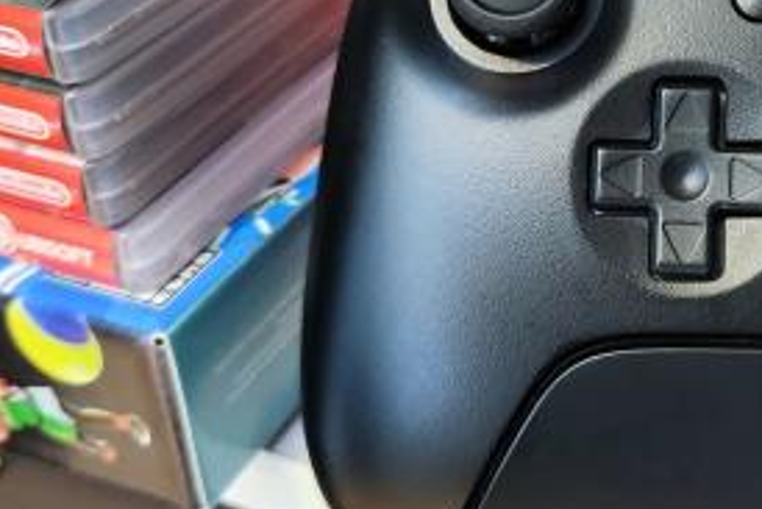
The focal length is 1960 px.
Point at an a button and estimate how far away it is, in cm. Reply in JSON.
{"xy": [688, 179], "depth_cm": 26.4}
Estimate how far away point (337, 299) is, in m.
0.27
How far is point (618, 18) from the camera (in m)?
0.26
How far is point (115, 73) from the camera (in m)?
0.29
